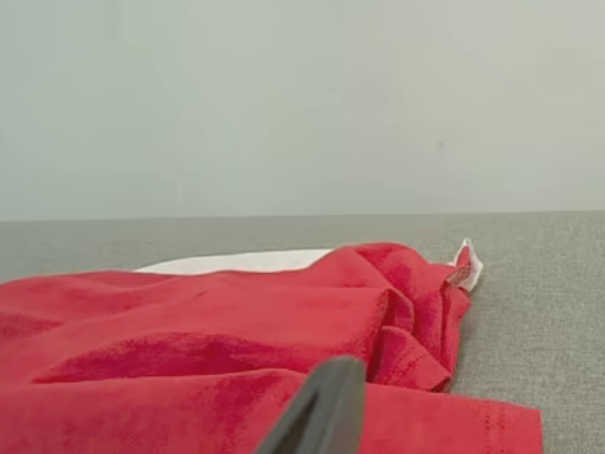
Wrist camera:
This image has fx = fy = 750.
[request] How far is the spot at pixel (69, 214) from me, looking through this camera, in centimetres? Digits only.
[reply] 84.2
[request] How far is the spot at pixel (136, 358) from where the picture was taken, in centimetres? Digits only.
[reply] 26.6
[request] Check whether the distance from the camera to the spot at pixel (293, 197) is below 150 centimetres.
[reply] Yes
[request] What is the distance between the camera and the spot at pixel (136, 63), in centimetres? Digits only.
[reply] 75.6
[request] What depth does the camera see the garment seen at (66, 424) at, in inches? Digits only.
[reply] 9.4
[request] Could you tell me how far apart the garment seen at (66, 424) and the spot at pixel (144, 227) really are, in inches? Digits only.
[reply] 12.5
